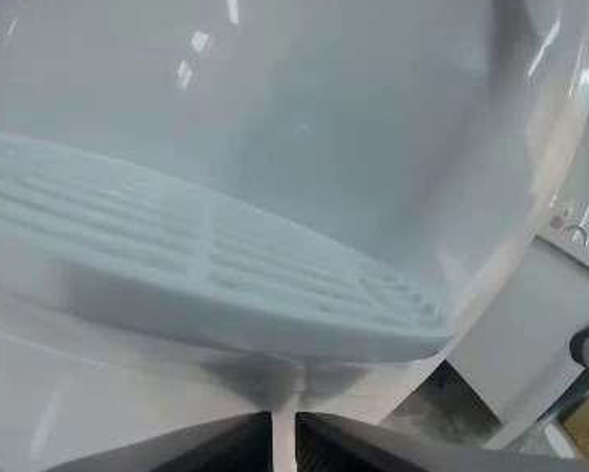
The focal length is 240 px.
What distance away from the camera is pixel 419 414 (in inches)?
27.61

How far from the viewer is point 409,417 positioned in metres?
0.666

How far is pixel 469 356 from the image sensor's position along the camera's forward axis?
72.8 centimetres

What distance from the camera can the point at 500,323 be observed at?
679mm

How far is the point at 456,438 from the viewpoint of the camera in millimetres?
641

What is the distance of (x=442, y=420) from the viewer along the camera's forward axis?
2.342 feet

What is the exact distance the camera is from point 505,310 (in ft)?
2.228

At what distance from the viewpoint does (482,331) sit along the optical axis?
2.368 feet

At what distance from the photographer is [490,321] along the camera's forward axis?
710 mm
